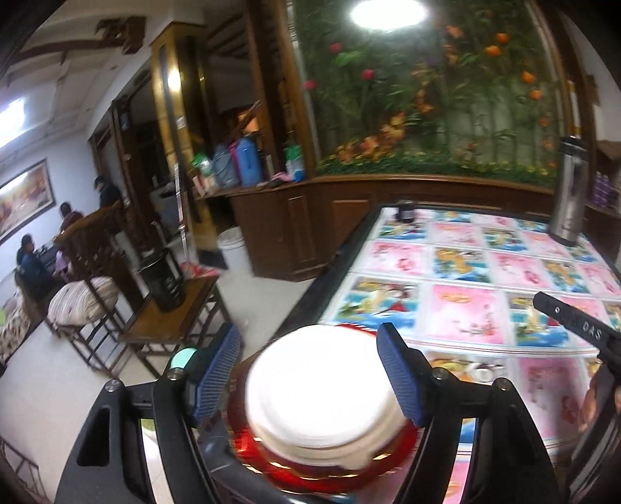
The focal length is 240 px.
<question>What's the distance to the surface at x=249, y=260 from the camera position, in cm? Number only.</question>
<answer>192.6</answer>
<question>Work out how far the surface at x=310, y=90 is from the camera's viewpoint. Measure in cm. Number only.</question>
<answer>124.5</answer>
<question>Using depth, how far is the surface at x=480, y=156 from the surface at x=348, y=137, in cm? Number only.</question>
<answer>82.6</answer>
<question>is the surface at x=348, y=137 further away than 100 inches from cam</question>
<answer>No</answer>
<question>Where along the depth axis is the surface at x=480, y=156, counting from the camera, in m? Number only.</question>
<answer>1.027</answer>
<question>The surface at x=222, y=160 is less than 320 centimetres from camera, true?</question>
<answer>Yes</answer>
